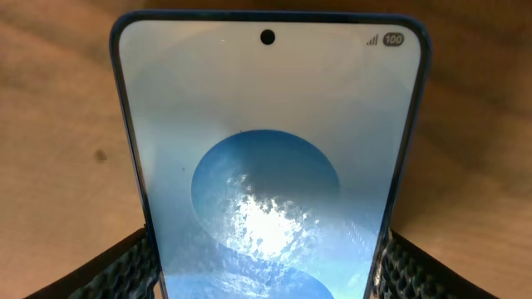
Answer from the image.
The up/down move of the end effector in its own frame that lines it up with the phone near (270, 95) is 6 cm up.
In camera coordinates, the phone has a depth of 7 cm.
